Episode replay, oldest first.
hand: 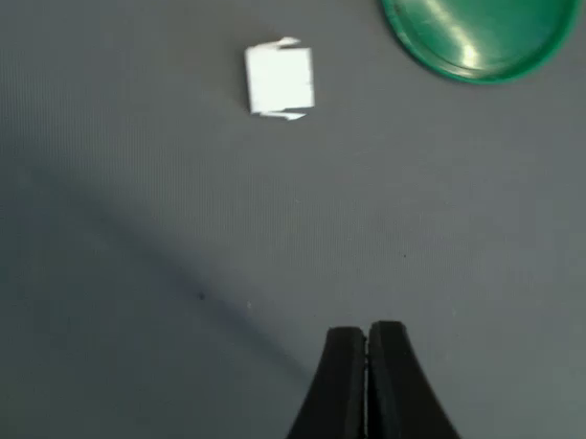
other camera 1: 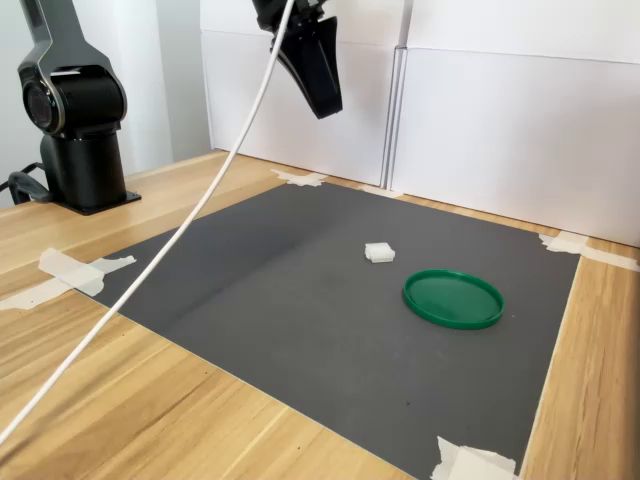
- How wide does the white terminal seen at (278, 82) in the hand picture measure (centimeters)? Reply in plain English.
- The white terminal seen at (278, 82) in the hand picture: about 2.5 centimetres.
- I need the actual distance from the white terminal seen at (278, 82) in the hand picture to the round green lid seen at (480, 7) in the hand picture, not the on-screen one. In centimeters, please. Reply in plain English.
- About 9.3 centimetres, straight-line.
